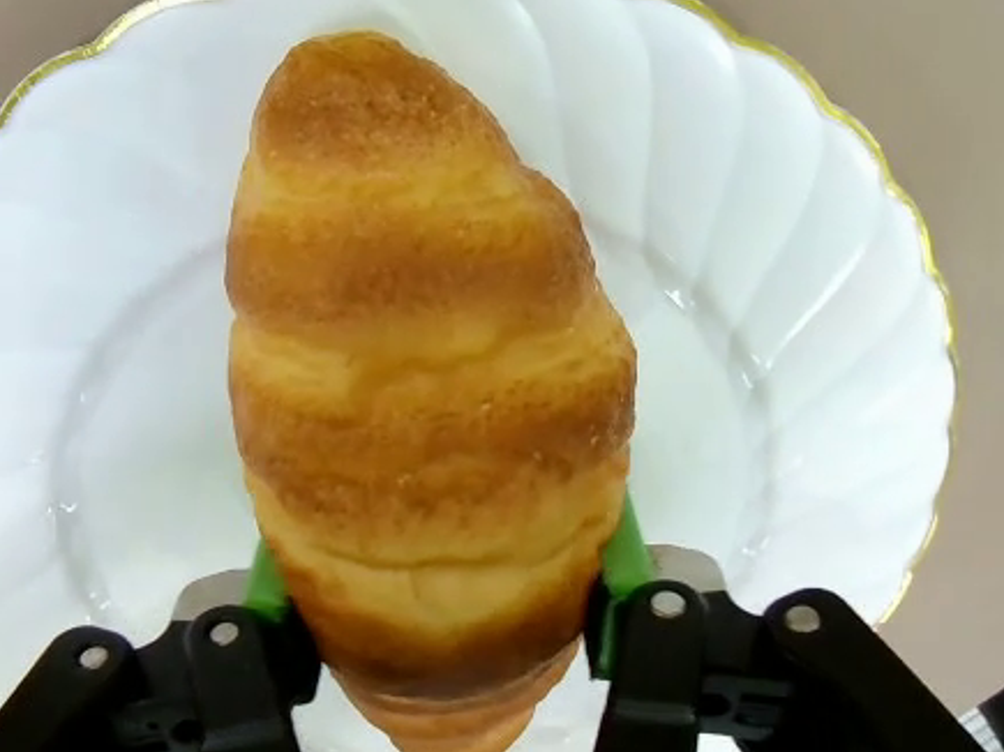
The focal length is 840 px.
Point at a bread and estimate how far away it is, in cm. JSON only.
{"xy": [430, 388], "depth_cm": 10.3}
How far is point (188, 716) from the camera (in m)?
0.10
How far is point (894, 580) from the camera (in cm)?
15.8
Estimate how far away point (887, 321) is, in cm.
13.5
